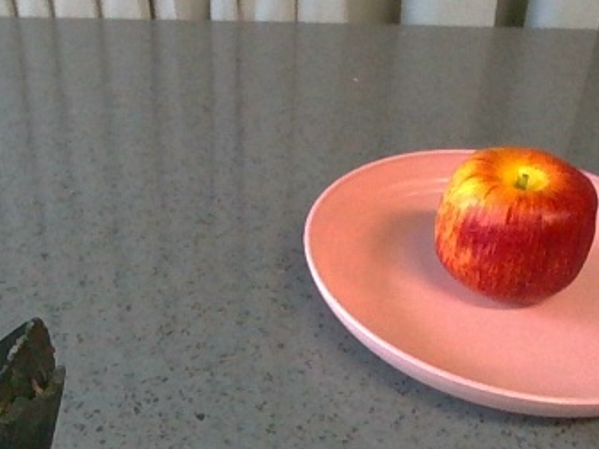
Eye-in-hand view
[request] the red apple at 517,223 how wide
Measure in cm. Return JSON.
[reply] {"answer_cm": 6.6}
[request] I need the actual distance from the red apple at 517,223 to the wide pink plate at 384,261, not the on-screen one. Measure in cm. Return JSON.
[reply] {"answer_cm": 8.2}
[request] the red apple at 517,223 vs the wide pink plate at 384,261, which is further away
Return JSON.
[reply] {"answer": "wide pink plate"}
